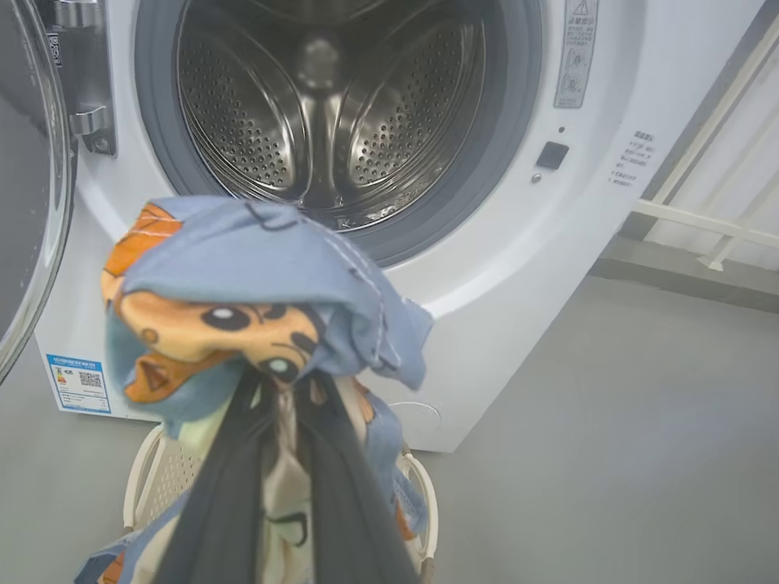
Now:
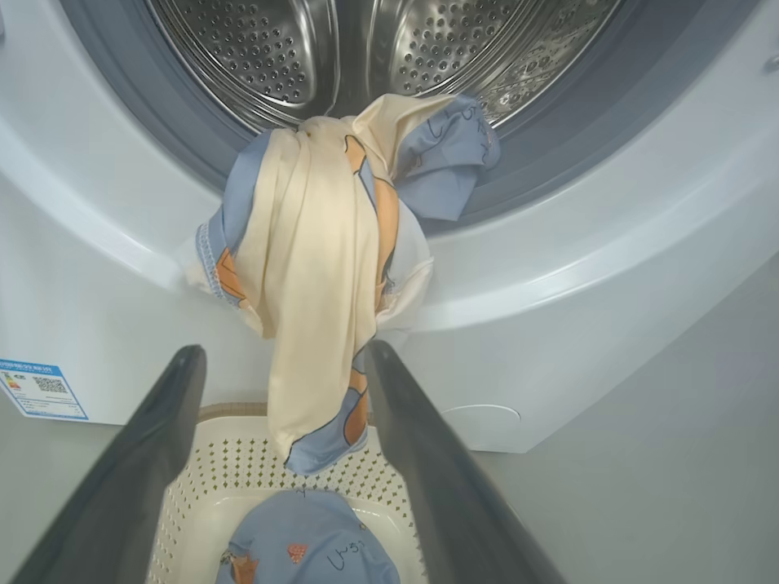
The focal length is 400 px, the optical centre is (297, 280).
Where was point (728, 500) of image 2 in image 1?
[626, 502]
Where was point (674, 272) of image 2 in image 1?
[511, 298]
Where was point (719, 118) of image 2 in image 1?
[513, 206]
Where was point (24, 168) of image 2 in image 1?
[116, 223]
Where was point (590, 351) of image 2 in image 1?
[475, 357]
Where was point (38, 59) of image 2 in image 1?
[138, 166]
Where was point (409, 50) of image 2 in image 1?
[361, 153]
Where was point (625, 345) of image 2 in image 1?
[498, 353]
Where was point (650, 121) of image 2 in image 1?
[473, 208]
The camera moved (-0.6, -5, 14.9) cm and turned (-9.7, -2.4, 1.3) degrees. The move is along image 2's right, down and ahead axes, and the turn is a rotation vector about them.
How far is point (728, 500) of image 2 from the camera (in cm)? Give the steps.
In image 1: (626, 502)
Lens distortion: too large to triangulate
Estimated depth ≈ 46.0 cm
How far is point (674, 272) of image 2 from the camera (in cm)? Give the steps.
In image 1: (511, 298)
Lens distortion: too large to triangulate
Estimated depth ≈ 24.8 cm
